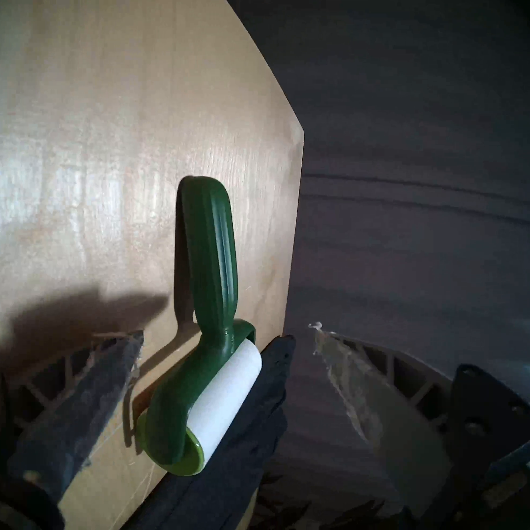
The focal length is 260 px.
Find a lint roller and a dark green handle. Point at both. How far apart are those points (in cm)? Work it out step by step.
Lint roller: pixel (199, 398), depth ~ 13.5 cm
Dark green handle: pixel (206, 205), depth ~ 14.0 cm
Offset across the image ~ 10.4 cm
Depth offset = 14.0 - 13.5 = 0.5 cm
Distance = sqrt(offset across the image**2 + depth offset**2) = sqrt(10.4**2 + 0.5**2) = 10.4 cm
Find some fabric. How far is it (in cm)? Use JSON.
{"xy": [210, 499], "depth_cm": 25.7}
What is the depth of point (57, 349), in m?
0.087
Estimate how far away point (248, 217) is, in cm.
25.9
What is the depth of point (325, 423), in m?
1.269
